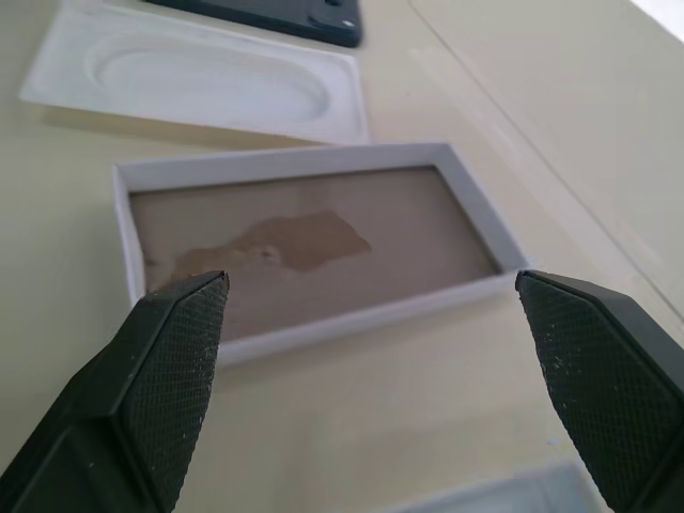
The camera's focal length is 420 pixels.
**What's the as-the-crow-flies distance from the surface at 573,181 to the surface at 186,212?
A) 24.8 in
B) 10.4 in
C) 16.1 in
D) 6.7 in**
B) 10.4 in

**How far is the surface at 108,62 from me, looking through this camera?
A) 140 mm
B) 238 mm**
B) 238 mm

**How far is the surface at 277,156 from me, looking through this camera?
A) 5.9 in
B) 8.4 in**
B) 8.4 in

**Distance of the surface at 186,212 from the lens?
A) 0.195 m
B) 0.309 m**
A) 0.195 m

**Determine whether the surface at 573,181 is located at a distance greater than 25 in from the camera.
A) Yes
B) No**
B) No

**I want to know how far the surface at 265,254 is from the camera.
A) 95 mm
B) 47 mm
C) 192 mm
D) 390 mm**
C) 192 mm

